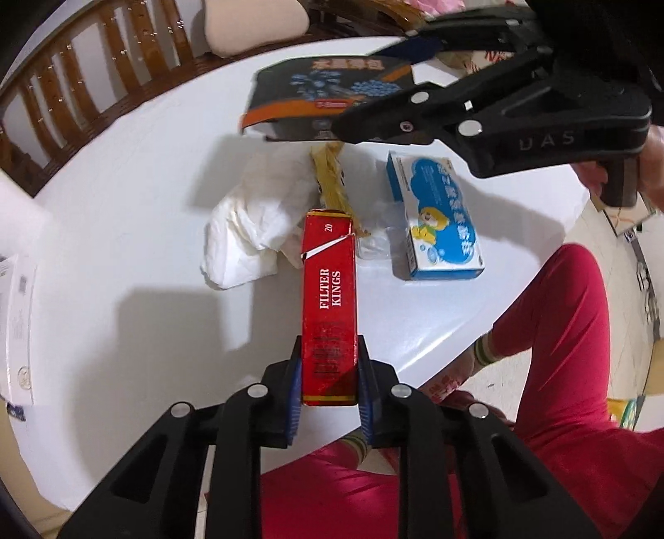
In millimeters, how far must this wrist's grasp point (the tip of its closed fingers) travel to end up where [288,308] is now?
55

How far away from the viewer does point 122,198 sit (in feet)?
0.630

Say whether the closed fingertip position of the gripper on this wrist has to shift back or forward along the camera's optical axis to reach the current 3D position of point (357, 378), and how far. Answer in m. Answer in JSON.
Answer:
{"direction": "back", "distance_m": 0.033}

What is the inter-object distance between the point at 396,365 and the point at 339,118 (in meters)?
0.158

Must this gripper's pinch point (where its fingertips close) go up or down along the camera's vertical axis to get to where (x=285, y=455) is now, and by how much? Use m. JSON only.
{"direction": "down", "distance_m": 0.090}

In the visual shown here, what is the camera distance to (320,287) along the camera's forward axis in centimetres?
10.8

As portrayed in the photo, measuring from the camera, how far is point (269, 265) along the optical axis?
0.173m

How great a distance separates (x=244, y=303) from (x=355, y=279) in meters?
0.098

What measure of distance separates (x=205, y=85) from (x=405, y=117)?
1.128ft

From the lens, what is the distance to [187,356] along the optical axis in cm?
15.9

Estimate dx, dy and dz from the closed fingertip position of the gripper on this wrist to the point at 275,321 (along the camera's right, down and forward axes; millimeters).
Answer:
(-37, -5, 41)

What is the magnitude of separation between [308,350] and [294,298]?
79 mm

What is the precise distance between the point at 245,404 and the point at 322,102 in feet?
0.425

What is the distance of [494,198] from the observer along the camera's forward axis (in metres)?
0.218

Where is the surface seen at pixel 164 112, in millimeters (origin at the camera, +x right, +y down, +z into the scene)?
(-221, -224, 233)

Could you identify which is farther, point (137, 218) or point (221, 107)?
point (221, 107)

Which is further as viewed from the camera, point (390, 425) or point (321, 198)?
point (321, 198)

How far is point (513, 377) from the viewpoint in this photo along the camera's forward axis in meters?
0.668

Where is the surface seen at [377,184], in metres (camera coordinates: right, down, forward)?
(0.042, -0.082, 0.208)

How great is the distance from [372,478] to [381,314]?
0.771 ft

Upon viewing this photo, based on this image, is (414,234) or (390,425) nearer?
(390,425)

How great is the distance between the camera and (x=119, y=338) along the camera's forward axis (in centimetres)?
15.6

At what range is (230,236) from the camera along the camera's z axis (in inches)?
6.41

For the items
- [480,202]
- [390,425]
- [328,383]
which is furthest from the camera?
[480,202]

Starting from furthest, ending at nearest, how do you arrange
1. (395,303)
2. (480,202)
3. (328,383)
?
(480,202)
(395,303)
(328,383)

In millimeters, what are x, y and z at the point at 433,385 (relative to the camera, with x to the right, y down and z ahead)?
(229, 236, 496)

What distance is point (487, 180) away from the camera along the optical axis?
0.734 feet
